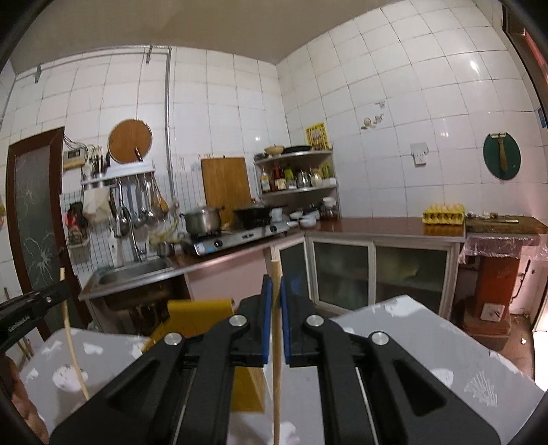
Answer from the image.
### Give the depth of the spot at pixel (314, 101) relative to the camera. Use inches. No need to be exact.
74

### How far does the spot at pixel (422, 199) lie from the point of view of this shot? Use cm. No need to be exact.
132

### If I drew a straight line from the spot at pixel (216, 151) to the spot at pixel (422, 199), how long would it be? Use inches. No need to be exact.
69

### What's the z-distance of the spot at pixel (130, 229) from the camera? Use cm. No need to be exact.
121

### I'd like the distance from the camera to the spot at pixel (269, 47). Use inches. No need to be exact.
68

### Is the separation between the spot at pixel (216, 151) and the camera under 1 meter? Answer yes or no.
no

